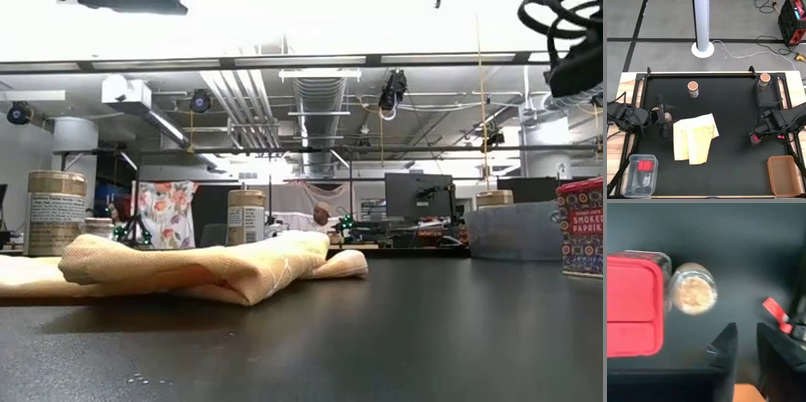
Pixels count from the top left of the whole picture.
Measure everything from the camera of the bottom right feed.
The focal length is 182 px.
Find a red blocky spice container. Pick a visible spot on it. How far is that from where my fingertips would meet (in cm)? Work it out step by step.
Where the fingertips would meet: pixel (750, 331), depth ~ 10.9 cm
Red blocky spice container: pixel (618, 305), depth ~ 10.9 cm
Forward = object depth - fingertip depth = 10.9 - 10.9 = 0.0 cm
Right of the fingertips ~ -8.0 cm
Down from the fingertips ~ -1.6 cm
Distance = sqrt(forward**2 + right**2 + down**2) = sqrt(0.0**2 + (-8.0)**2 + (-1.6)**2) = 8.2 cm
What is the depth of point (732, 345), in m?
0.076
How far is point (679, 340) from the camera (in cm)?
21.5
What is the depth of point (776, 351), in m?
0.072
